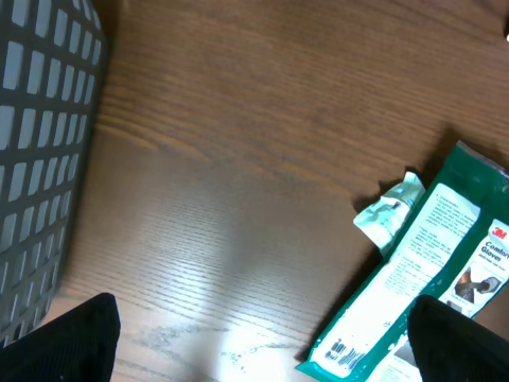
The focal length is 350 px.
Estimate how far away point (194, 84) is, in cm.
35.8
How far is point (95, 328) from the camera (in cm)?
8.7
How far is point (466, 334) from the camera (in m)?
0.072
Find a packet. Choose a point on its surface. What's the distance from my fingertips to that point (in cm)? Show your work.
Where the fingertips would meet: at (256, 313), depth ≈ 9.5 cm
Packet: at (380, 221), depth ≈ 35.9 cm
Ahead = object depth - fingertip depth = 35.9 - 9.5 = 26.4 cm
Right of the fingertips ≈ 12.6 cm
Down from the fingertips ≈ -0.3 cm
Total distance = √(ahead² + right² + down²) = √(26.4² + 12.6² + (-0.3)²) = 29.3 cm
